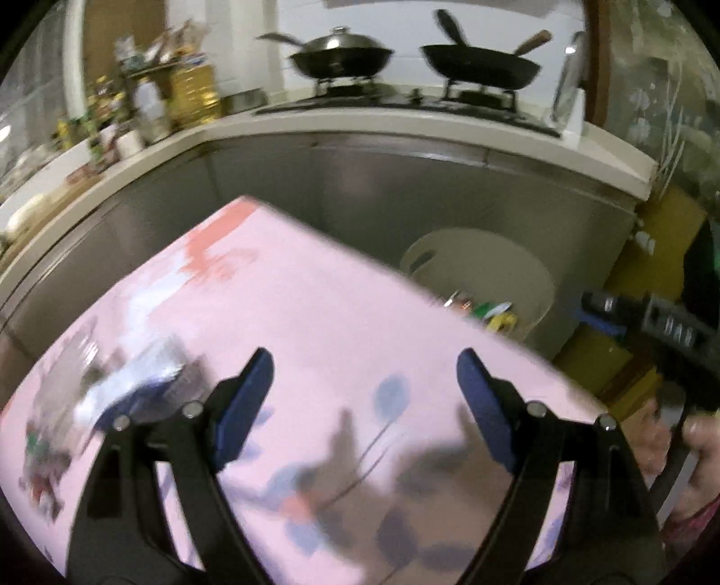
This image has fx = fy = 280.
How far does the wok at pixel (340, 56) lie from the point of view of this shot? 0.524 meters
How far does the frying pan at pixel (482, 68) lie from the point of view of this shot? 0.433 meters
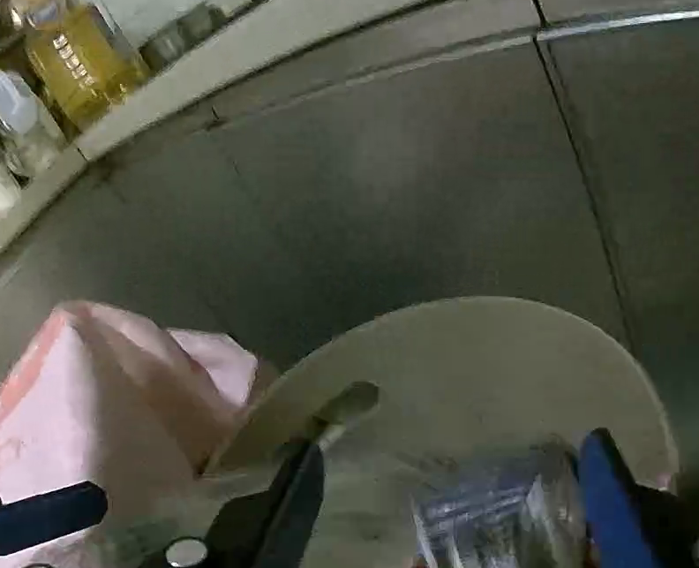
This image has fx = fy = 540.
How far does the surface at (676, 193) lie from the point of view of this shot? 0.284 meters
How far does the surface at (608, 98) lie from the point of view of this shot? 0.275 meters
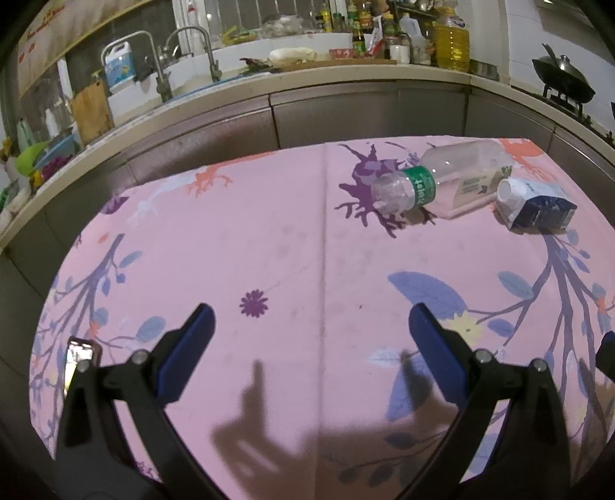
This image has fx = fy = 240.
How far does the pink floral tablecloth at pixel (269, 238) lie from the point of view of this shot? 0.242 meters
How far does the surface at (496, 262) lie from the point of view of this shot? 0.178 meters
